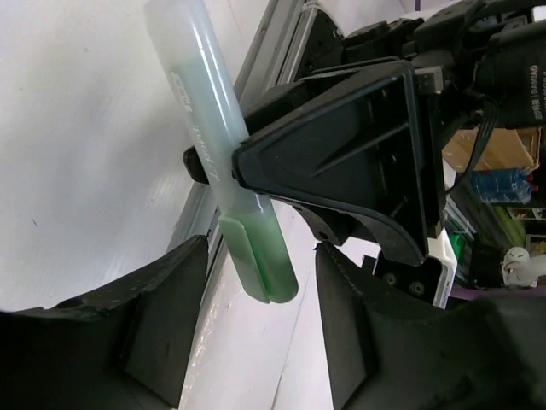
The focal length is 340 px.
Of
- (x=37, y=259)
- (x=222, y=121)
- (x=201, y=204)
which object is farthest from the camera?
(x=201, y=204)

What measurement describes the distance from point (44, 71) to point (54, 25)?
0.04 meters

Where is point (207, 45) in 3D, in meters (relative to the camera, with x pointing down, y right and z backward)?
(-0.049, -0.020, -0.100)

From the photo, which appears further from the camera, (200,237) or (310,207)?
(310,207)

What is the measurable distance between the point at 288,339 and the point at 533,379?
43.9 cm

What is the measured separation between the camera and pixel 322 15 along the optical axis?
1.540 feet

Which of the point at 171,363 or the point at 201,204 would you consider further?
the point at 201,204

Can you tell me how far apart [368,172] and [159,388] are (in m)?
0.11

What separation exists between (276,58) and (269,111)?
0.32 meters

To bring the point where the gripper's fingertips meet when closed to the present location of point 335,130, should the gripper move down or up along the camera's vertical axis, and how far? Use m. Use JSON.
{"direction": "up", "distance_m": 0.046}

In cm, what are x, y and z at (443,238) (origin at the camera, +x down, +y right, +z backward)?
(1.8, 9.9, -19.4)

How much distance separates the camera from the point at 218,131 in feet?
0.35

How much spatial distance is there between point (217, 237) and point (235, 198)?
0.26m

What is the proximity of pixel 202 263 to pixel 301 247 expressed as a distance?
1.038 ft

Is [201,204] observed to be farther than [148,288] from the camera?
Yes

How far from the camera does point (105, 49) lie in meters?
0.28

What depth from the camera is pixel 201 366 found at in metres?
0.34

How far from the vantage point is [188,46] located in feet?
0.32

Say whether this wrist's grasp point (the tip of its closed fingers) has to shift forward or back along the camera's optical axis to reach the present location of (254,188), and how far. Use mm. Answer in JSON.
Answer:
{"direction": "back", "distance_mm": 38}

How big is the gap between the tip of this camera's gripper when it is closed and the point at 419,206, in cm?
7.6

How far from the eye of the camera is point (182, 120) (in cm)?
33.4

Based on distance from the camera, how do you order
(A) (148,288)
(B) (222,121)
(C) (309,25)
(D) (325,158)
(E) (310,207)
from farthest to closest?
1. (C) (309,25)
2. (E) (310,207)
3. (D) (325,158)
4. (B) (222,121)
5. (A) (148,288)

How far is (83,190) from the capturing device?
0.27 meters

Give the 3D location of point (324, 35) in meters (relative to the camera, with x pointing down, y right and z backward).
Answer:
(-0.243, 0.073, -0.469)

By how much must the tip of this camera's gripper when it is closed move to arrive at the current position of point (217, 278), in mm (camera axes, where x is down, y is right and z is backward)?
(59, -53, -210)

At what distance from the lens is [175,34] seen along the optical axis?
3.84 inches

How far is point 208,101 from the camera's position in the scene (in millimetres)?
104
